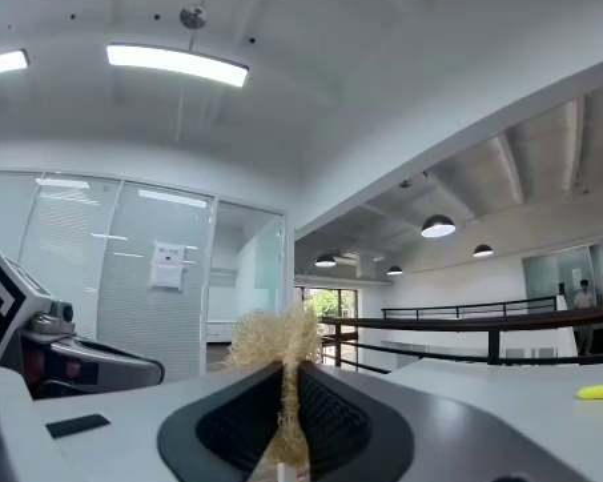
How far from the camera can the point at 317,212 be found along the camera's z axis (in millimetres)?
2515

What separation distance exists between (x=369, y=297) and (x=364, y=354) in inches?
88.27

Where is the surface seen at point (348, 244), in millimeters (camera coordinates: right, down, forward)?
(1621, 103, 6900)

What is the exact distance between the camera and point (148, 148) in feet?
6.860

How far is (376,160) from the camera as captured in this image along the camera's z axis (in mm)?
1795

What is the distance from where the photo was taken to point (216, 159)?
2.532 meters

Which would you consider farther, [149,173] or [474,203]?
[474,203]

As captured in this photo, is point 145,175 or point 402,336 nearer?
point 145,175

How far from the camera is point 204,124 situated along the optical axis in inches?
99.95

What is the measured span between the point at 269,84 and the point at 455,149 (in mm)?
2230

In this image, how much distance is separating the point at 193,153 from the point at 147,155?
1.955 ft

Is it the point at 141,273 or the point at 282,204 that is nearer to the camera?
the point at 141,273

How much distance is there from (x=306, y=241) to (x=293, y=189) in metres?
3.476

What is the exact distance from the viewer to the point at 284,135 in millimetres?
3061

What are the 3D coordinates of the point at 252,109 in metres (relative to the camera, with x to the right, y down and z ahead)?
(-0.675, -1.864, 2.573)

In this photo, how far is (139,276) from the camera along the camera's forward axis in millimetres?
1721

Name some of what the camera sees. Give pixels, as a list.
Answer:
- sponge [277, 340]

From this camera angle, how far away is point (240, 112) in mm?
2585
